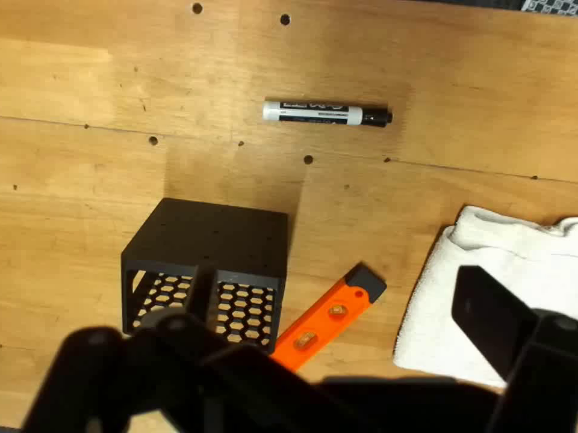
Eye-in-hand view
**Okay, point 493,47 versus point 221,356: which one's closer to the camera? Tell me briefly.**
Of point 221,356 and point 493,47, the one nearer the lens is point 221,356.

**Which is closest to the camera between point 241,251 and point 323,129? Tell me briefly.**
Of point 241,251 and point 323,129, the shallower in depth is point 241,251.

**In this picture, how far from the camera is point 435,93? Tell me briefly.**
Point 435,93 has a depth from the camera of 42 cm.

**What's the depth to point 251,341? Tell me briefly.**
Looking through the camera, point 251,341 is about 35 cm away.

**Compute the depth of point 489,228 in camera coordinates. Tell me briefly.**
The depth of point 489,228 is 46 cm.

